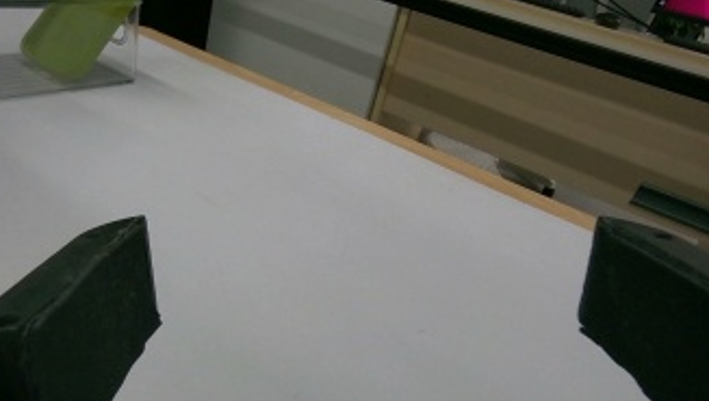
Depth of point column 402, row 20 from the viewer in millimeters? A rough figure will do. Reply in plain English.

The depth is 1459 mm.

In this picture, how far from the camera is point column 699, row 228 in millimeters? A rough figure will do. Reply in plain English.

I'd say 1277 mm.

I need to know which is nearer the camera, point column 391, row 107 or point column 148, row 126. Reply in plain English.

It's point column 148, row 126.

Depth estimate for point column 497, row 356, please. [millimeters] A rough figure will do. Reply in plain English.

Close to 233 mm.

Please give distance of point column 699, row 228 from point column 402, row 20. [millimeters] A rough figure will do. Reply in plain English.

Roughly 993 mm.

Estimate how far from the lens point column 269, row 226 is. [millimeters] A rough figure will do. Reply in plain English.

Depth: 281 mm.

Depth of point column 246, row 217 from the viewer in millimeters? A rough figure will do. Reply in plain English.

That's 282 mm.

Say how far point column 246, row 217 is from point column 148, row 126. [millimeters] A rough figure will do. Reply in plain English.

Close to 138 mm.

